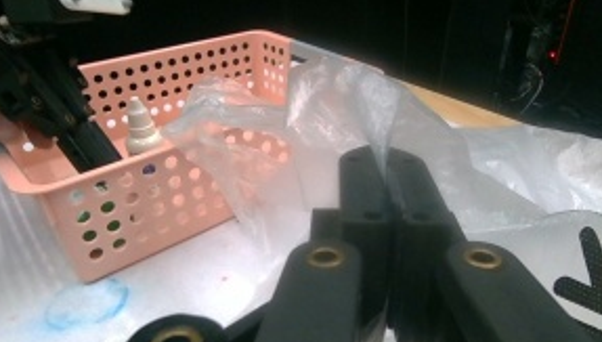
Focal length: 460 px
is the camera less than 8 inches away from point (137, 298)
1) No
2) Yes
1
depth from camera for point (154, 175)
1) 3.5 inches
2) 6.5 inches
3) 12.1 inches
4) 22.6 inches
3
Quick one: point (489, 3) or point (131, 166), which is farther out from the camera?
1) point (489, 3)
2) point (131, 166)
1
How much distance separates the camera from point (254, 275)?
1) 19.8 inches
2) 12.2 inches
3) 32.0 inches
2
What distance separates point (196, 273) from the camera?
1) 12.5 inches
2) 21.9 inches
1
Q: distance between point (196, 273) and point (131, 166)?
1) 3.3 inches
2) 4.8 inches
1
